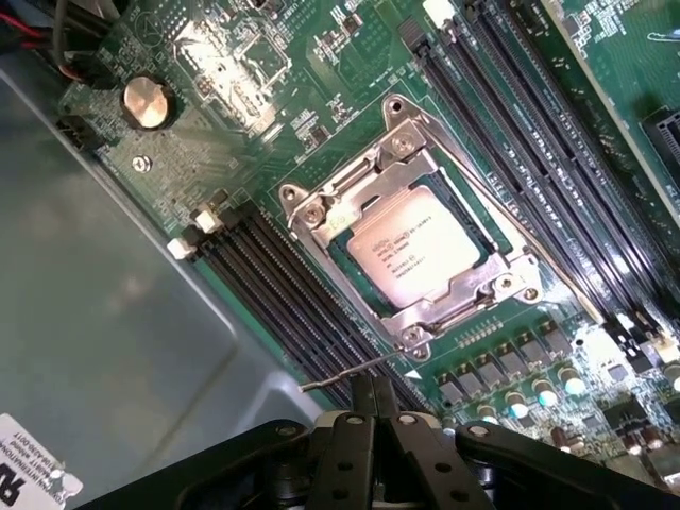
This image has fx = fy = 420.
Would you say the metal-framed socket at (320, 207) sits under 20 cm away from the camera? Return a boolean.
true
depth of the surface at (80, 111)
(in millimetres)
186 mm
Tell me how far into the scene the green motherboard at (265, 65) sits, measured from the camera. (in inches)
6.4 in
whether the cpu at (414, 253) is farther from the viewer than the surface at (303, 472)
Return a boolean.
true
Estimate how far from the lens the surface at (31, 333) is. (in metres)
0.130 m
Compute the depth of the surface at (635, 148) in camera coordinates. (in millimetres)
121 mm
